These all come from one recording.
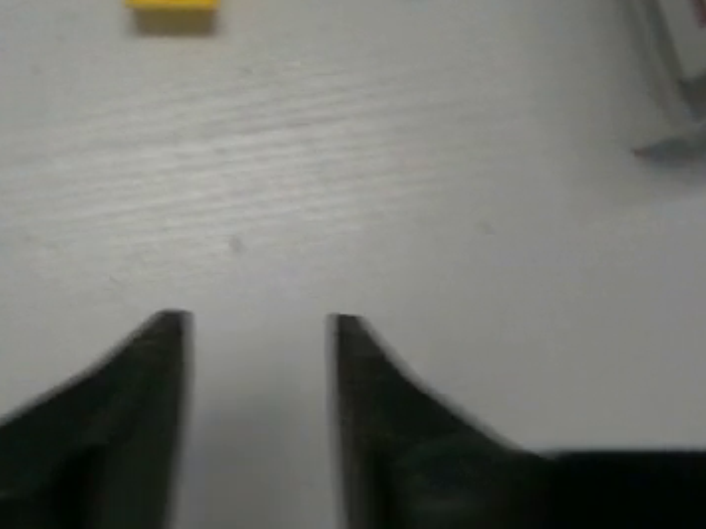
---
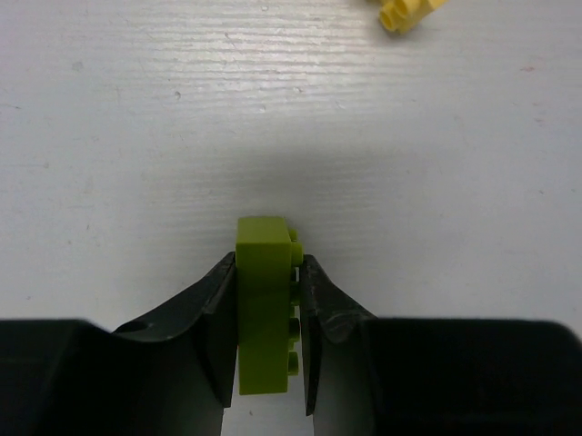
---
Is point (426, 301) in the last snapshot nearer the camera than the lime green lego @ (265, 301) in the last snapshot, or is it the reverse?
The lime green lego @ (265, 301) in the last snapshot.
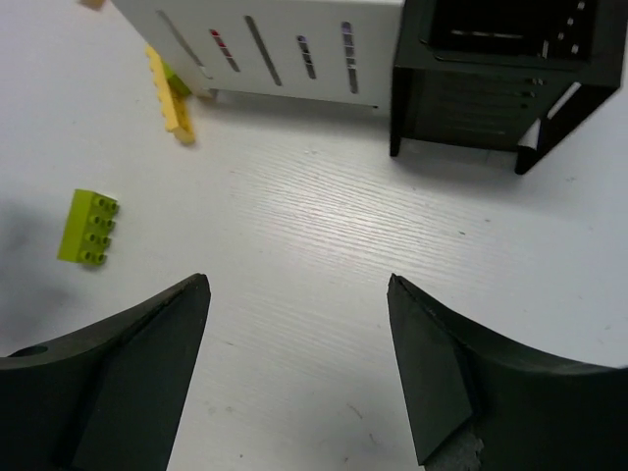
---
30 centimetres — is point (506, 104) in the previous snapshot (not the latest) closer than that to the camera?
Yes.
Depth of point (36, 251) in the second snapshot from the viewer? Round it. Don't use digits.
Sixteen centimetres.
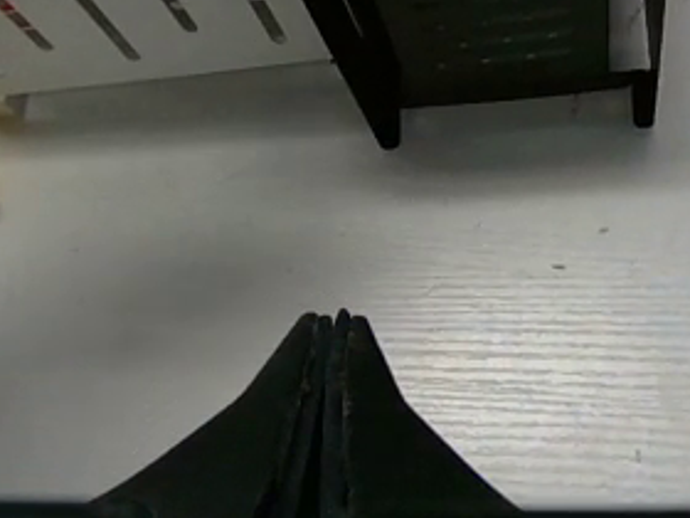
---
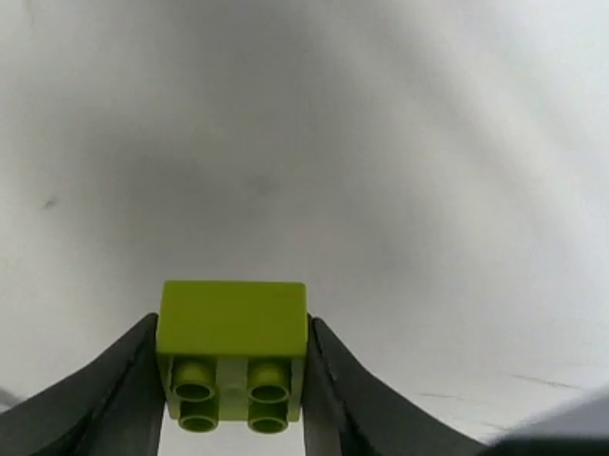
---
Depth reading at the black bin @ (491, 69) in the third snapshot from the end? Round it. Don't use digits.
Nineteen centimetres.
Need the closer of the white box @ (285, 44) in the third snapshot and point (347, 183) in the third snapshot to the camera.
The white box @ (285, 44) in the third snapshot.
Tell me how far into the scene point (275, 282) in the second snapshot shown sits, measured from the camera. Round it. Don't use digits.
Thirteen centimetres.
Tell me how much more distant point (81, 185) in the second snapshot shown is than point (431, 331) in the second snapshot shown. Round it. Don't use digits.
Twelve centimetres.
